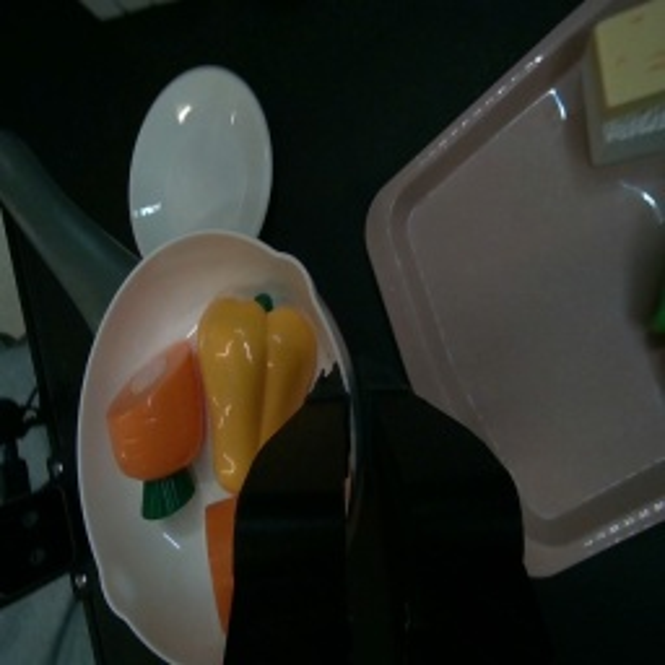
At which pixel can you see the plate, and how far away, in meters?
(201, 151), 0.224 meters

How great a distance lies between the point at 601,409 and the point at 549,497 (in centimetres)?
3.3

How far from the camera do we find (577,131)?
16.4 cm

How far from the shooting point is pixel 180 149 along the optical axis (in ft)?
0.750

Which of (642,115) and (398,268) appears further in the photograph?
(398,268)

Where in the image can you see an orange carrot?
[157, 429]

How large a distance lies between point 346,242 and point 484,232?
0.204ft

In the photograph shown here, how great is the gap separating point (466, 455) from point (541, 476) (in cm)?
10.2

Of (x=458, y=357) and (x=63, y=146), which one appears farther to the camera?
(x=63, y=146)

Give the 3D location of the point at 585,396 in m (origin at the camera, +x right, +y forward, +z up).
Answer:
(0.098, 0.158, -0.019)

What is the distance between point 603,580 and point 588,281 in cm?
8.6

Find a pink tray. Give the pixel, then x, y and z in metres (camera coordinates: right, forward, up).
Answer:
(494, 287), at (0.068, 0.172, 0.014)

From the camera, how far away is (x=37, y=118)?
10.75 inches

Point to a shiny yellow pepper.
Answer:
(255, 377)

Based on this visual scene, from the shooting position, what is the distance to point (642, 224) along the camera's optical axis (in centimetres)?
15.5

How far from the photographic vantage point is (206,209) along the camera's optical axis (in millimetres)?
221

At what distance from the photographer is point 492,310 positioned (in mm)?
171

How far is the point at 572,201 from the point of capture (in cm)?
16.4

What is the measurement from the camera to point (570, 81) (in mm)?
166

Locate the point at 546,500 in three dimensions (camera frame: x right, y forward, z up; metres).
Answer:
(0.084, 0.161, -0.051)

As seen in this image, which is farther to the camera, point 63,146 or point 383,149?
point 63,146
